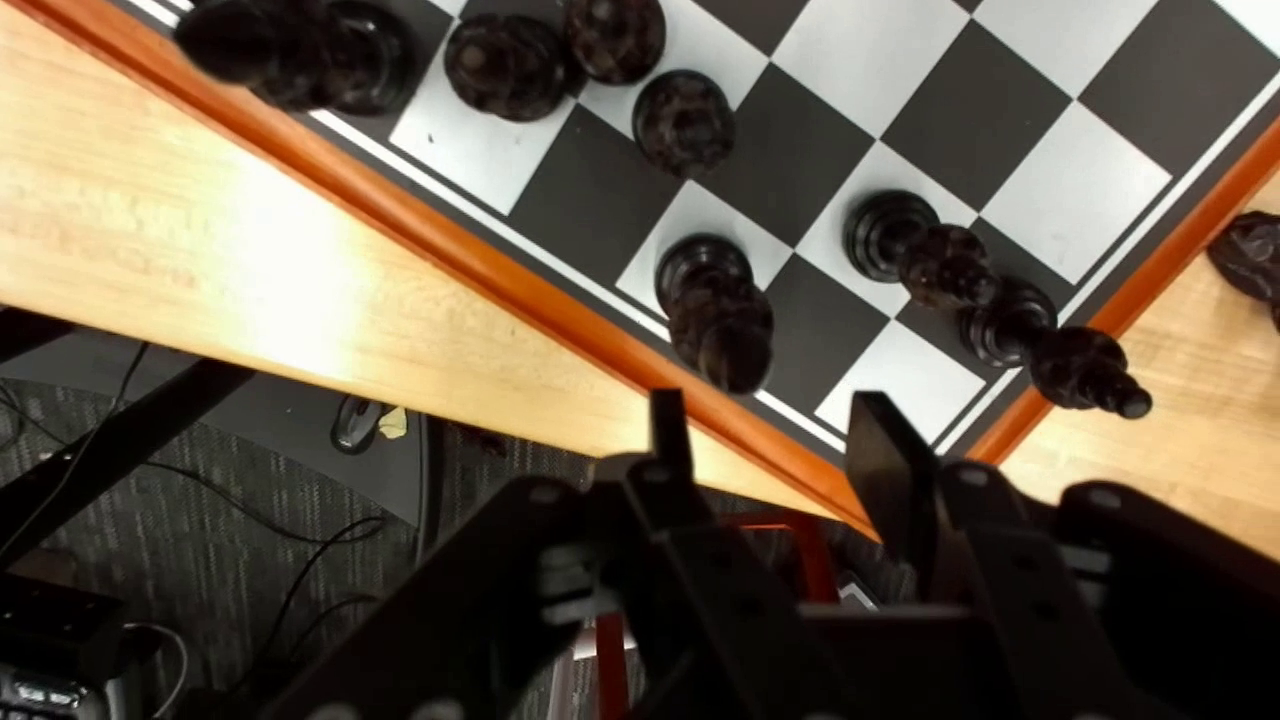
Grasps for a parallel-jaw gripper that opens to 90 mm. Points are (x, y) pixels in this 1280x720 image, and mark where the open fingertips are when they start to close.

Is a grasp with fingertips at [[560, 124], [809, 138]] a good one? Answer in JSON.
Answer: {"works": true}

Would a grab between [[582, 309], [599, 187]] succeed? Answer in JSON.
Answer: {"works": false, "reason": "misses"}

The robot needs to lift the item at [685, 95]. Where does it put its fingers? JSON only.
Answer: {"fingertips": [[629, 195], [738, 57]]}

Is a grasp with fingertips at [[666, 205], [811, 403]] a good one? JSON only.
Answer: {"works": true}

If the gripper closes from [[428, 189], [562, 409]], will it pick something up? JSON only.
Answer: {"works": false, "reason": "misses"}

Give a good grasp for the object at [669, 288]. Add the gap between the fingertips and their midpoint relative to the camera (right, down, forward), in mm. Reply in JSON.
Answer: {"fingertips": [[668, 245], [756, 402]], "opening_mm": 46, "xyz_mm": [18, -8, 178]}

